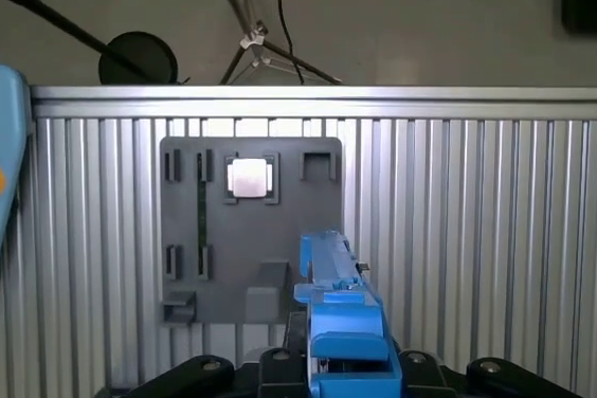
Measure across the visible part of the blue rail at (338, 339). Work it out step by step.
Physical span: about 2.1 cm
Edge pixels: (308, 344), (389, 331)
Apparent span = sqrt((389 - 308)^2 + (344 - 331)^2) = 82 px
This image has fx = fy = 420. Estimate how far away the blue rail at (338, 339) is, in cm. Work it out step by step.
Depth = focal length * physical span / apparent span = 420 * 2.1 / 82 = 10.8 cm
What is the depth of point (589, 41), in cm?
126.7
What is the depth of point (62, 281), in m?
0.489
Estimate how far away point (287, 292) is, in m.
0.479
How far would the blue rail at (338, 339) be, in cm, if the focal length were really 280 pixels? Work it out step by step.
Depth = focal length * physical span / apparent span = 280 * 2.1 / 82 = 7.2 cm
